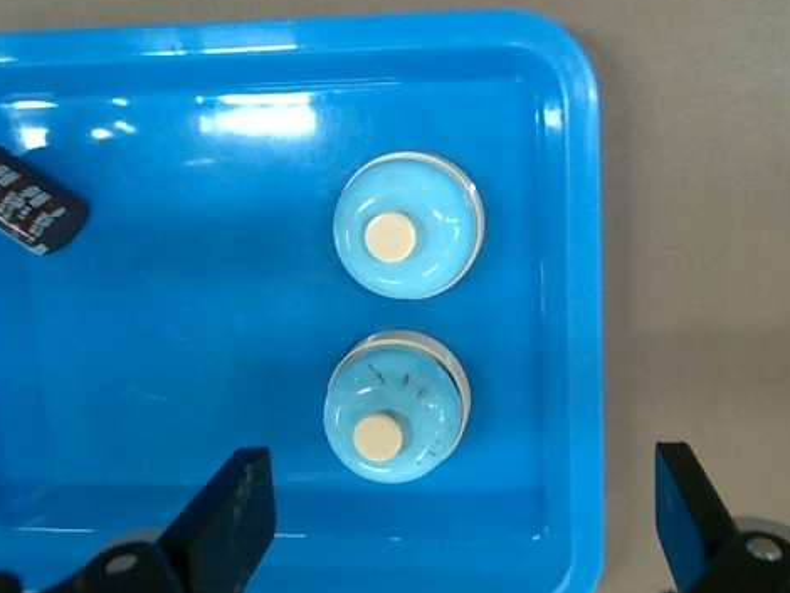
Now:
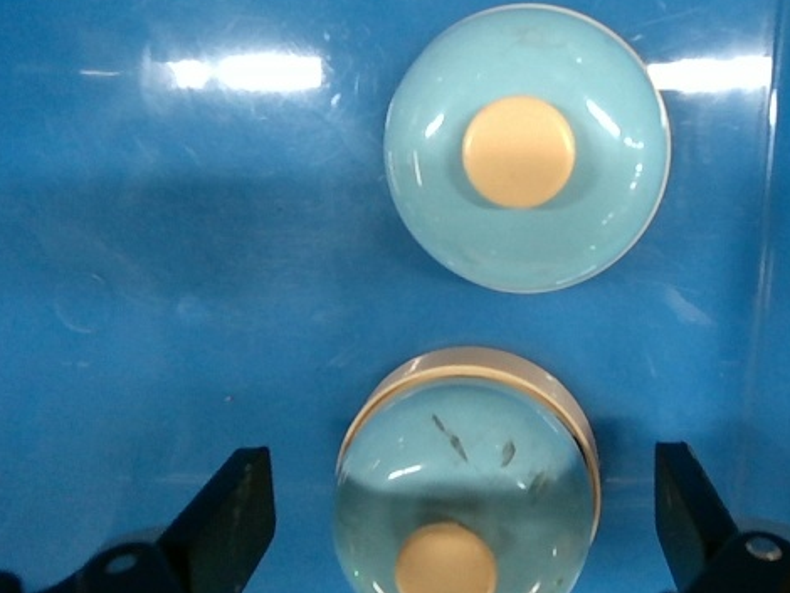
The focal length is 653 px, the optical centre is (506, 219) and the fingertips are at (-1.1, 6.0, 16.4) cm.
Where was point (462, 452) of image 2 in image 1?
[383, 380]
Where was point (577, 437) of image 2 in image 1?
[446, 368]
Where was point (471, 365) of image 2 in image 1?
[390, 339]
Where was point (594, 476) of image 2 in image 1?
[459, 389]
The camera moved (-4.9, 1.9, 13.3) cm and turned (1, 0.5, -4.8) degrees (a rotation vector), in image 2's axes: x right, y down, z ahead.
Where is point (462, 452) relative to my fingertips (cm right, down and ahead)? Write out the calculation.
Same point in image 1: (383, 380)
Lens distortion: small
Without the rotation = (383, 380) rotated by (-1, -0.5, 4.8) degrees = (363, 381)
Parallax in x = 363 - 462 = -99 px
Pixels from centre = 363 - 506 = -143 px
Depth = (focal length * move right - pixels from centre * move ahead) / parallax = (653 * (-4.9) - (-143) * 13.3) / (-99) = (-3199.7 - (-1901.9)) / (-99) = -1297.8 / (-99) = 13.1 cm
Right of the camera = (x - centre x) * depth / focal length = (462 - 506) * 13.1 / 653 = -0.9 cm
Down from the camera = (y - centre y) * depth / focal length = (452 - 219) * 13.1 / 653 = 4.7 cm
Offset = (right, down, depth) - fingertips = (-0.9, 4.7, 13.1) - (-1.1, 6.0, 16.4) = (0.2, -1.3, -3.3) cm
Between the fingers? maybe
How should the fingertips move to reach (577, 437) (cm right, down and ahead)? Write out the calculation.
Same point in image 1: (446, 368)
Lens distortion: small
Without the rotation = (446, 368) rotated by (-1, -0.5, 4.8) degrees = (427, 374)
Parallax in x = 427 - 577 = -150 px
Pixels from centre = 427 - 506 = -79 px
Depth = (focal length * move right - pixels from centre * move ahead) / parallax = (653 * (-4.9) - (-79) * 13.3) / (-150) = (-3199.7 - (-1050.7)) / (-150) = -2149 / (-150) = 14.3 cm
Right of the camera = (x - centre x) * depth / focal length = (577 - 506) * 14.3 / 653 = 1.6 cm
Down from the camera = (y - centre y) * depth / focal length = (437 - 219) * 14.3 / 653 = 4.8 cm
Offset = (right, down, depth) - fingertips = (1.6, 4.8, 14.3) - (-1.1, 6.0, 16.4) = (2.7, -1.2, -2.1) cm
Between the fingers? maybe
